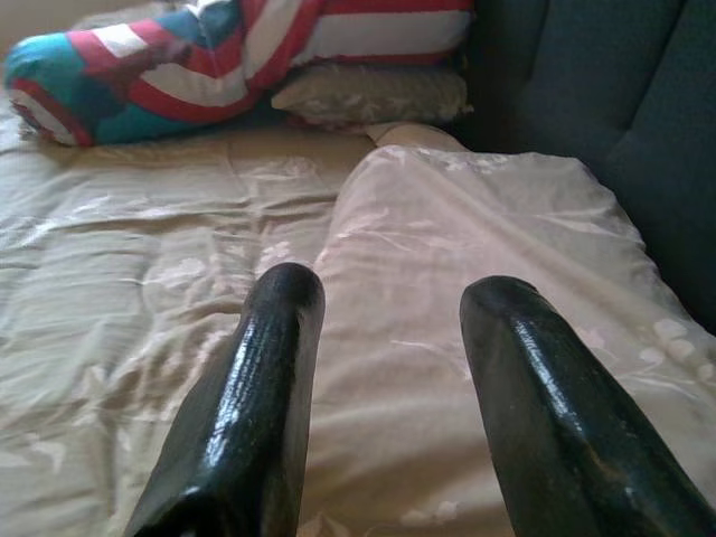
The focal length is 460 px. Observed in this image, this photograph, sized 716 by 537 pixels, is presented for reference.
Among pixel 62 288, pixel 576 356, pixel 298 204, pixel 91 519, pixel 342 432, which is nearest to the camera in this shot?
pixel 576 356

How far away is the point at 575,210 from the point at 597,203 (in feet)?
0.13

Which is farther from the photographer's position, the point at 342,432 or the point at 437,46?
the point at 437,46

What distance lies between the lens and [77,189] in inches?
28.99

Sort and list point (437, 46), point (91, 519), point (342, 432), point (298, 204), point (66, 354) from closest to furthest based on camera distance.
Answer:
point (342, 432)
point (91, 519)
point (66, 354)
point (298, 204)
point (437, 46)

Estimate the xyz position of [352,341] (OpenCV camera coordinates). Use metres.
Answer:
(-0.009, 0.056, 0.352)

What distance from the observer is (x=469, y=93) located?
38.30 inches

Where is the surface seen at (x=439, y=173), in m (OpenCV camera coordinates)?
(0.099, -0.129, 0.604)

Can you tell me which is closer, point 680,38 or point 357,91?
point 680,38

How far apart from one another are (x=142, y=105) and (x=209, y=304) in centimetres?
49.5

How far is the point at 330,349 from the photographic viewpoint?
1.132 ft

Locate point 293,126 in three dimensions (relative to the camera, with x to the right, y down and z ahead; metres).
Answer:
(-0.154, -0.309, 0.969)

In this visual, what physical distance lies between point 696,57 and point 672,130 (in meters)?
0.08

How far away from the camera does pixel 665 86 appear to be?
0.56m

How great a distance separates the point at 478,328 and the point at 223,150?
2.839 ft

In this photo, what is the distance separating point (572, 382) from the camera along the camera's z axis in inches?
2.54

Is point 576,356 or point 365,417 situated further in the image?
point 365,417

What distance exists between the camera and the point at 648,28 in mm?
565

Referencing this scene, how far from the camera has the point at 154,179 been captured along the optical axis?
78.1 centimetres

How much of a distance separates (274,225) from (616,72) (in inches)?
21.09

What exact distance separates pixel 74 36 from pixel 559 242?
88.4 cm

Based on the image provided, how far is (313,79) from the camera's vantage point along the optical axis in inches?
34.00

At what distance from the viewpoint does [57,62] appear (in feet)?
2.52
